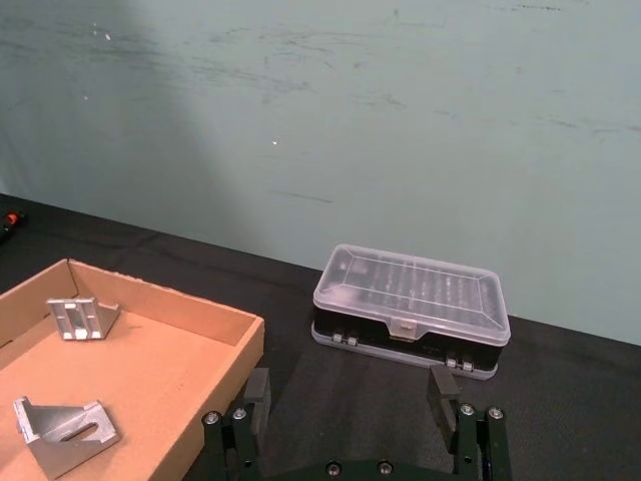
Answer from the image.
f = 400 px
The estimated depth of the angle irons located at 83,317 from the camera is 31.8 cm.
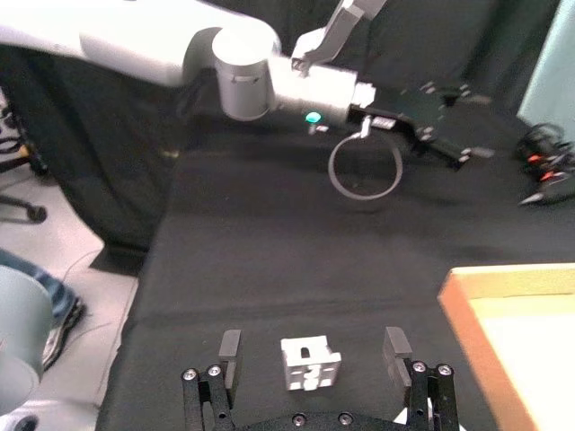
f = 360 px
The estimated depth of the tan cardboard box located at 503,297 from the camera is 33.2 cm.
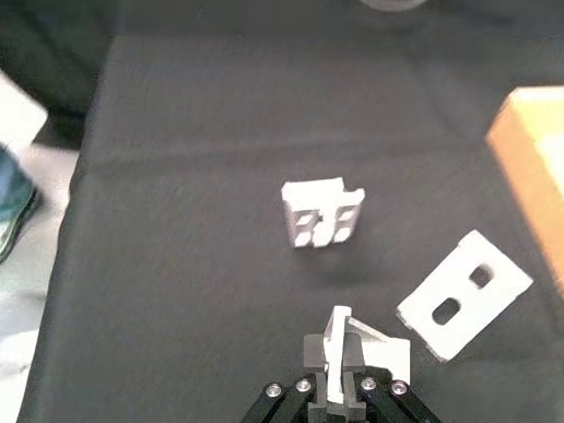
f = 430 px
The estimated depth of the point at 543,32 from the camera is 37.2 cm.
